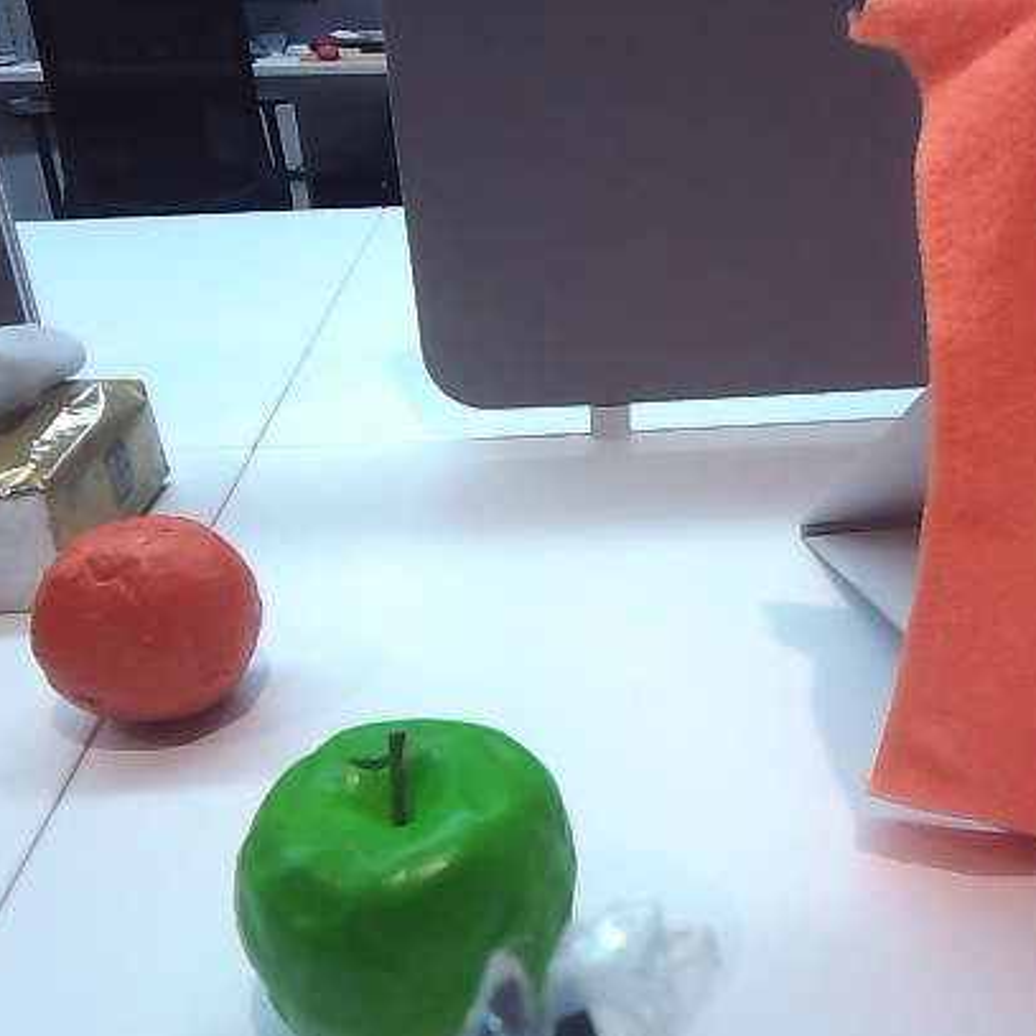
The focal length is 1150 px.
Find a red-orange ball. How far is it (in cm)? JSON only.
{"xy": [148, 609], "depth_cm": 37.5}
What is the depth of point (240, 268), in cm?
104.2
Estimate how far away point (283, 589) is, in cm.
50.2
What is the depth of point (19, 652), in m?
0.461
